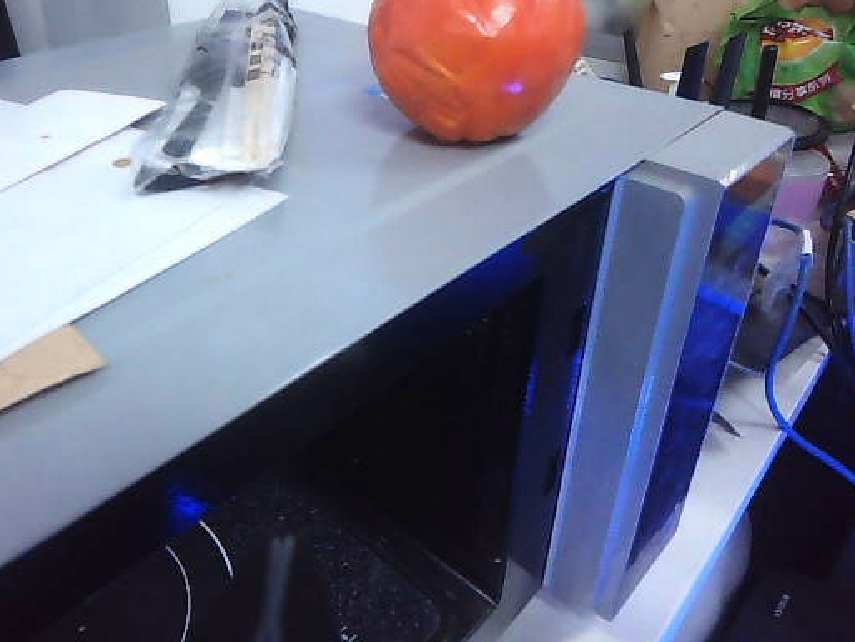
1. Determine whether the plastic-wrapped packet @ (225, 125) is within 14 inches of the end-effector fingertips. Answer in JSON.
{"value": true}
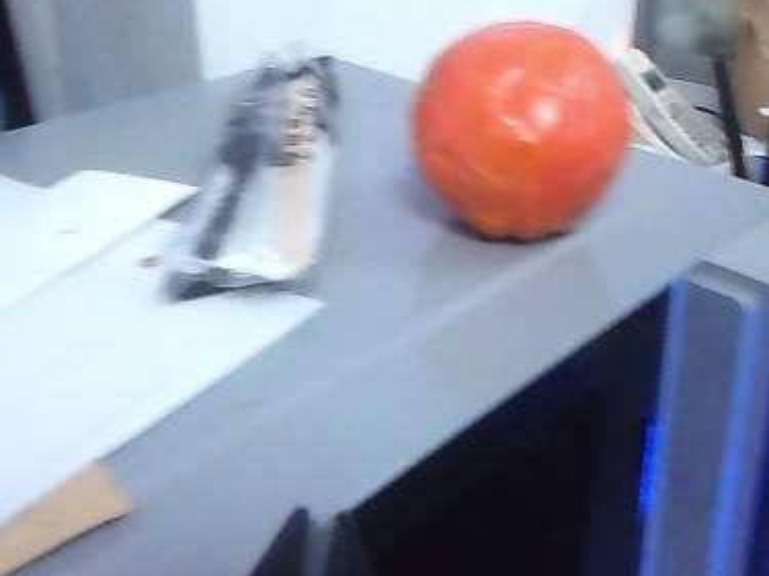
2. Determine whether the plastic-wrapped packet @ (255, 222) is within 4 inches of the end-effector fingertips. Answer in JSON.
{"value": false}
